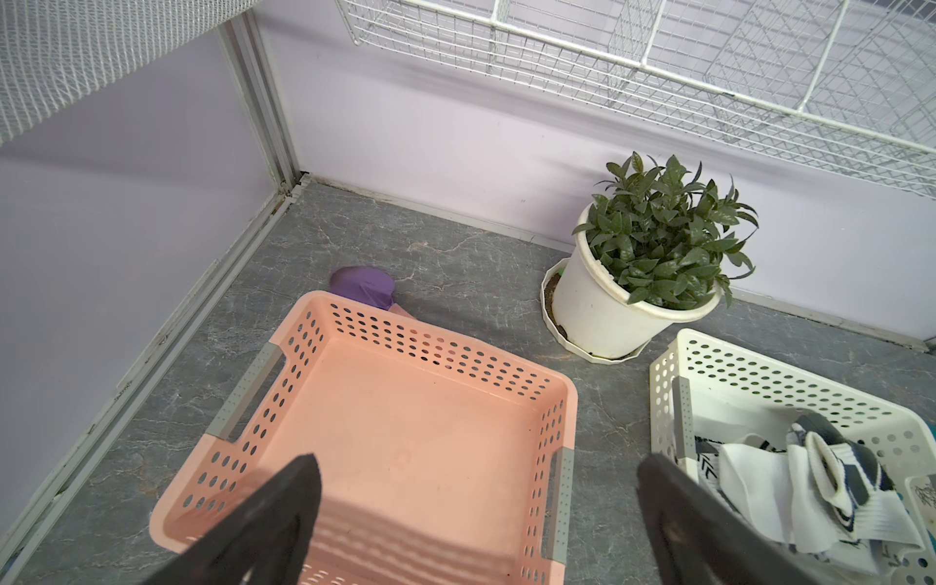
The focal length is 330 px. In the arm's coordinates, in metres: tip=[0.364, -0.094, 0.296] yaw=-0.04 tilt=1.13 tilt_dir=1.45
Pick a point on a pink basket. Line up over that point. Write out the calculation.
Pink basket: at (434, 423)
Going straight down, the gripper lands at: (419, 530)
Gap right in the image ≈ 0.007 m
Gap up in the image ≈ 0.093 m
Image right, in the arm's axes = (cos(yaw), sin(yaw)) = (cos(-0.04), sin(-0.04)) = (0.999, -0.040)
Image up, in the arm's axes = (-sin(yaw), cos(yaw)) = (0.040, 0.999)
Move = gap right × image right + gap up × image up = 0.007 × (0.999, -0.040) + 0.093 × (0.040, 0.999) = (0.011, 0.093) m
New position = tip + move = (0.364, -0.094) + (0.011, 0.093) = (0.375, -0.001) m
Length of the move = √(0.011² + 0.093²) = 0.094 m
Lined up before moving (within 0.02 m)? 0.094 ≥ 0.02, so no
